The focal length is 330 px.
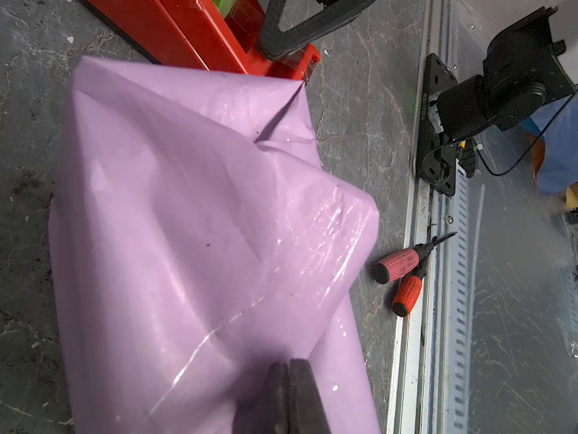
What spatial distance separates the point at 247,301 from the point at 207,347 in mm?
15

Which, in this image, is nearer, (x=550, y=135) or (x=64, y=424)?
(x=64, y=424)

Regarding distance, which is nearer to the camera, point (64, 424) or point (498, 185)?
point (64, 424)

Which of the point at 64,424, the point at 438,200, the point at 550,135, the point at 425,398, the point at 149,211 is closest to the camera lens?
the point at 149,211

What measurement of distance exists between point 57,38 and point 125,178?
179 mm

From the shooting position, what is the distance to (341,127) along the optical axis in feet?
1.094

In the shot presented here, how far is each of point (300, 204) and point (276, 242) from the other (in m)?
0.012

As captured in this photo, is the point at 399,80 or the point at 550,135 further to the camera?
the point at 550,135

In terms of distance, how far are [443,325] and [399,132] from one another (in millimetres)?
214

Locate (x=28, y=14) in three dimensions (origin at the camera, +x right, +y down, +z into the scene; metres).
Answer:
(-0.155, -0.113, 0.188)

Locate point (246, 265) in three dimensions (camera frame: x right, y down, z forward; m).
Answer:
(-0.011, 0.012, 0.087)

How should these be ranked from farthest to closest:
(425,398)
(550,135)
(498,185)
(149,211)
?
(550,135) > (498,185) > (425,398) > (149,211)

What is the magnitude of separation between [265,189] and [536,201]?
0.707 meters

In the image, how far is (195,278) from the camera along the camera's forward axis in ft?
0.281

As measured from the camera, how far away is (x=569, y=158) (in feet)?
2.017

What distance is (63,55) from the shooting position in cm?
19.5

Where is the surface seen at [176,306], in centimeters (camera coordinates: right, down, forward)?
(-2.8, 2.1, 8.4)

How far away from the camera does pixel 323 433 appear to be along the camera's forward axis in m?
0.069

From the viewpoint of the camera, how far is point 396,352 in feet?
1.042

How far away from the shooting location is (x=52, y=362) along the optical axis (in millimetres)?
169

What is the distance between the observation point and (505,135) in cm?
59.2

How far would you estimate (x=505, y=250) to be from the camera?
0.497m
